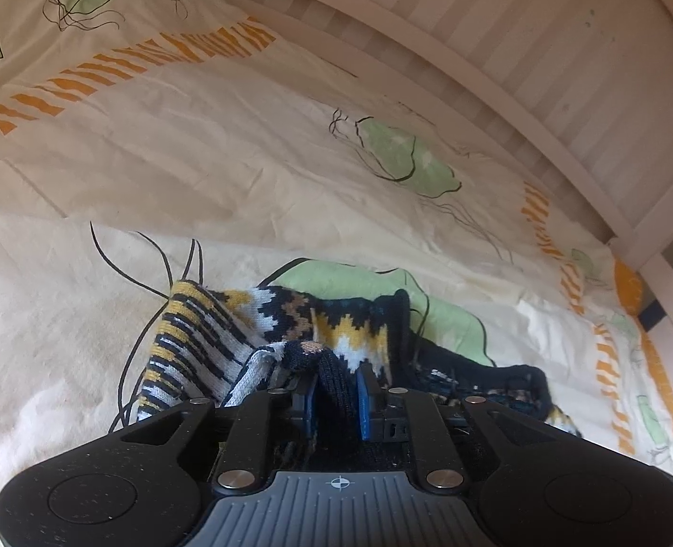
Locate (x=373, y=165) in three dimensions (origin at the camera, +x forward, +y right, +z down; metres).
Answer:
(0.490, 0.052, -0.155)

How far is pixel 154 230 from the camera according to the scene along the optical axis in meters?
0.203

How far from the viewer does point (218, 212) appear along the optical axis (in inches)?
9.84

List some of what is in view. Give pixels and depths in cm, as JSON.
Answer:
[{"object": "small knitted sweater", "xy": [268, 329], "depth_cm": 19.3}, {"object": "bedspread", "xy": [202, 168], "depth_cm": 27.7}]

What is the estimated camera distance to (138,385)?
142mm

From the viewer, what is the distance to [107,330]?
0.148m

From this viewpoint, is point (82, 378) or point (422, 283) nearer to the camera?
point (82, 378)

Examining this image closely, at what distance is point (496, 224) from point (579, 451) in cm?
59.2

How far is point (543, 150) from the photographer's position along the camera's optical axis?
863 millimetres

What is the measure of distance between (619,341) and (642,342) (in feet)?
0.940

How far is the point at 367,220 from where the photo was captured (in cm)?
33.1

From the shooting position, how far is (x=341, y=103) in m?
0.619

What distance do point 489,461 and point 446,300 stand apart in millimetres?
250

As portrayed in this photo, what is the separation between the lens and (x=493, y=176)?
799mm

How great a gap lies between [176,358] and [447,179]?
579mm

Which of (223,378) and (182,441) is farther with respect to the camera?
(223,378)

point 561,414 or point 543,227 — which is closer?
point 561,414

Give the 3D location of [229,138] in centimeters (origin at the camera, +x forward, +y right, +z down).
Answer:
(32.3, -10.6, -13.5)
